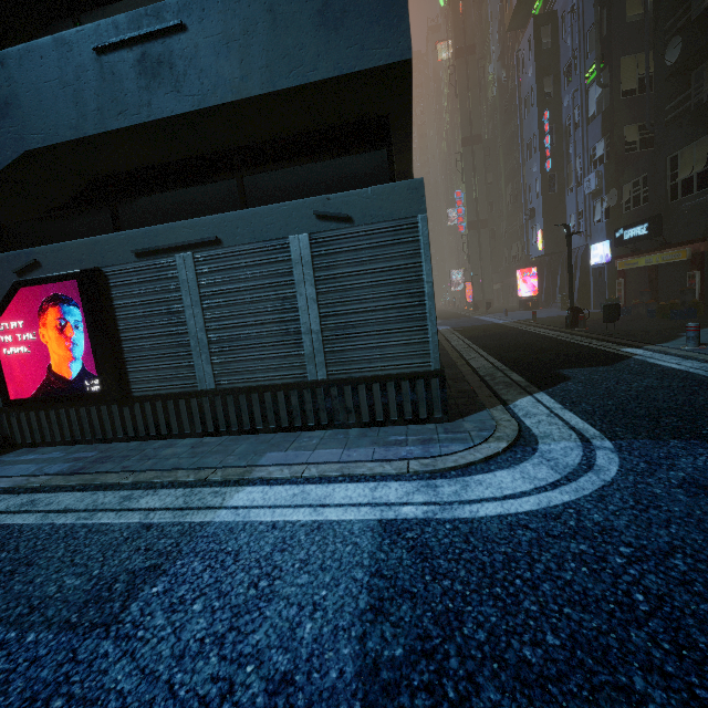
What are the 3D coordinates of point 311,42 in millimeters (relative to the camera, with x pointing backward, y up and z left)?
(-4844, 4261, 583)

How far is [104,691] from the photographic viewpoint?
1.92 m

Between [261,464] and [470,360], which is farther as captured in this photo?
[470,360]

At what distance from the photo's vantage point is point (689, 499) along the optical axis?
2.94 meters

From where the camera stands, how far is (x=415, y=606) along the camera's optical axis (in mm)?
2223

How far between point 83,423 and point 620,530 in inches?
305

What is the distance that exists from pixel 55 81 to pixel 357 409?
695 centimetres

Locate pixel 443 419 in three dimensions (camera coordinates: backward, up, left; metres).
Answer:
(-5.26, -0.98, -1.32)

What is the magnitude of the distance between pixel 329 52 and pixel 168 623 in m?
6.45

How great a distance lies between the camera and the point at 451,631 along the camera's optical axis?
2033mm

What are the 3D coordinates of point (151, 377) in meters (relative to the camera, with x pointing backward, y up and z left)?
(-5.95, -0.40, 3.41)

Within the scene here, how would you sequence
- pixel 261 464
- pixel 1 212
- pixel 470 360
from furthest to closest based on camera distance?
pixel 470 360
pixel 1 212
pixel 261 464

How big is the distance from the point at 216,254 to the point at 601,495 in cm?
563

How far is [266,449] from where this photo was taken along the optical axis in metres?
5.06

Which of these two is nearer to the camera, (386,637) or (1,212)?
(386,637)

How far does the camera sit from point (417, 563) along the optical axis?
8.48 ft

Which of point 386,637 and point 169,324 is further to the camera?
point 169,324

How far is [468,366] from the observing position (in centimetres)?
929

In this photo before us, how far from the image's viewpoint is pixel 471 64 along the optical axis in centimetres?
3806

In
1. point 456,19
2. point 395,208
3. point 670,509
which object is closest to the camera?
point 670,509

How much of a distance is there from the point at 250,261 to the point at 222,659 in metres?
4.68

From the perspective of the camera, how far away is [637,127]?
58.4 feet

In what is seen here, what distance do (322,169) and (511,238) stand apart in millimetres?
36309
